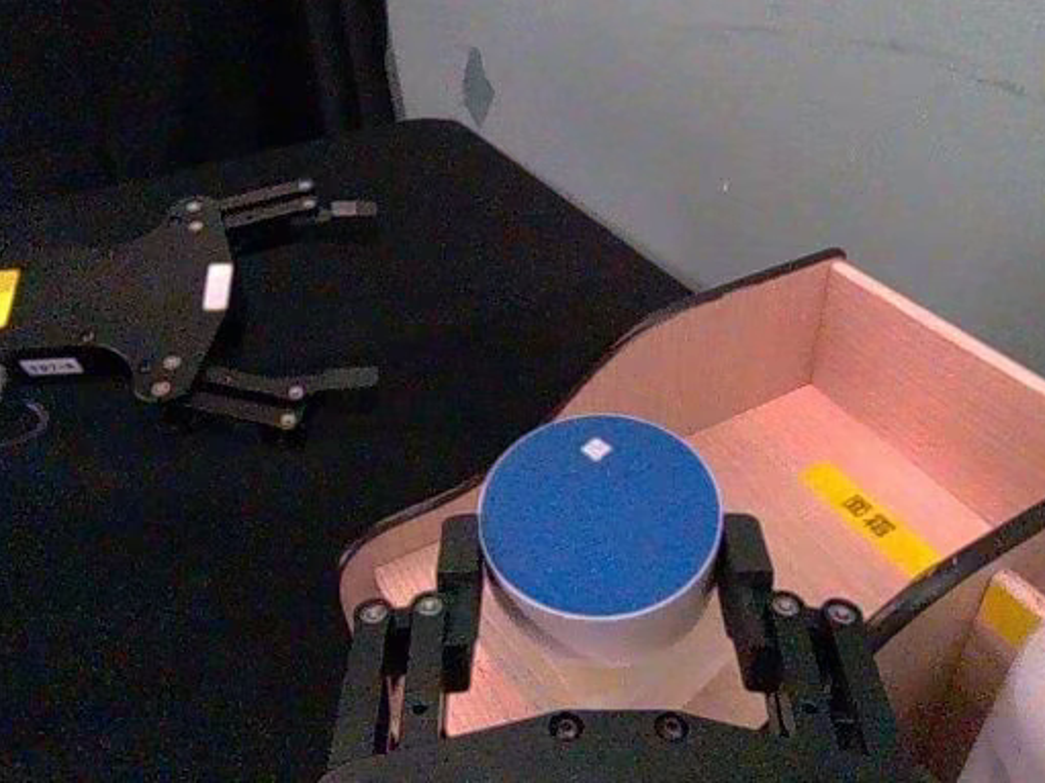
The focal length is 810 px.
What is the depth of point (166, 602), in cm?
33.2
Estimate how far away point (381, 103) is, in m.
0.914
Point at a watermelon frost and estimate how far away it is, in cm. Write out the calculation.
Pixel: (600, 534)
Opposite edges: (479, 502), (714, 561)
Apparent span = sqrt((714 - 479)**2 + (561 - 502)**2) = 242 px
Actual span ~ 4.5 cm
Distance = focal length * actual span / apparent span = 810 * 4.5 / 242 = 15.1 cm
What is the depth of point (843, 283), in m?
0.272
